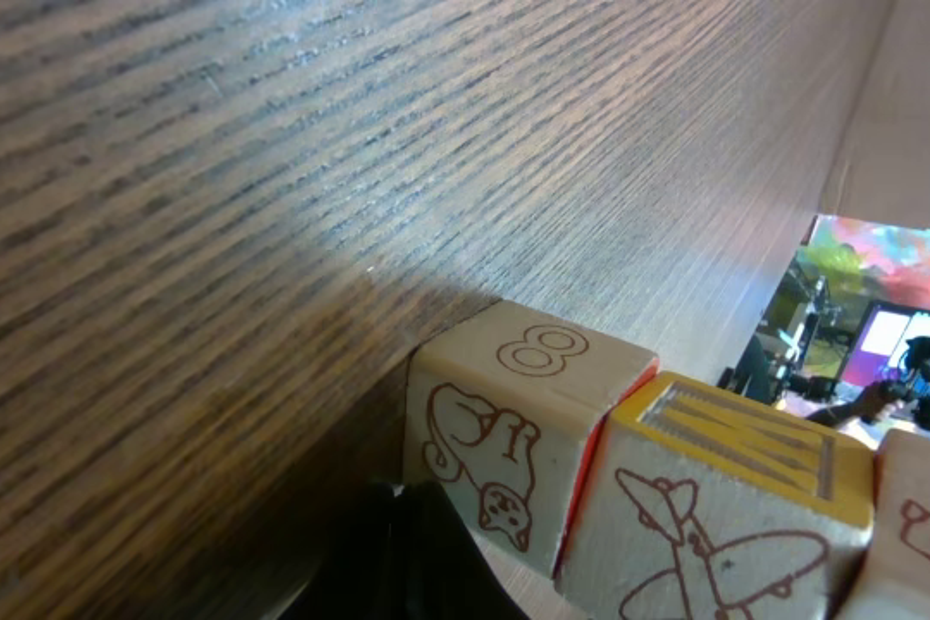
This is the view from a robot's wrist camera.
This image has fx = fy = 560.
From the jaws, how far left or right is the red drawing @ (483, 436)? I need it in inches.
0.5 inches right.
distance camera the red drawing @ (483, 436)
I need it in inches.
Roughly 3.4 inches.
Looking at the wrist camera feed, what's the up/down separation between the red drawing @ (483, 436) and the gripper's pointing line? I need it in inches.
0.7 inches up.
